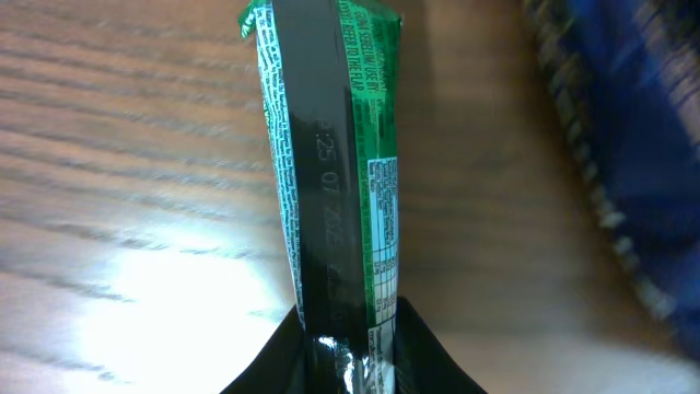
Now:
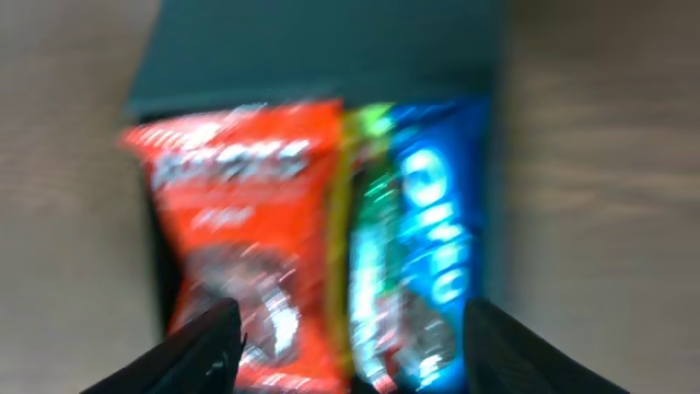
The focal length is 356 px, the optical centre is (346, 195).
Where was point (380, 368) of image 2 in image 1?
out of view
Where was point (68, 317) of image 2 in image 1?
out of view
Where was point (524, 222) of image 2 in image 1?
out of view
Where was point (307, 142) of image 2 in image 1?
out of view
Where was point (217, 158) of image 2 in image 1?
out of view
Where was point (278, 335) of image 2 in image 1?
out of view
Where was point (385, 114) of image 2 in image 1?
out of view
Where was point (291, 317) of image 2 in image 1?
out of view
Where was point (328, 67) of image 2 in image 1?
out of view
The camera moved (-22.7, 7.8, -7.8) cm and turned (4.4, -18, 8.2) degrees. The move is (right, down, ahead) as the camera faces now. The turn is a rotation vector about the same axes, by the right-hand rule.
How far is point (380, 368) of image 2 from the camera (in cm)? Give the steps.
Match in image 1: out of view, so can't triangulate
Depth ~ 20.4 cm
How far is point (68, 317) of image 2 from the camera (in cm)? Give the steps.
Match in image 1: out of view, so can't triangulate
Depth ~ 34.9 cm
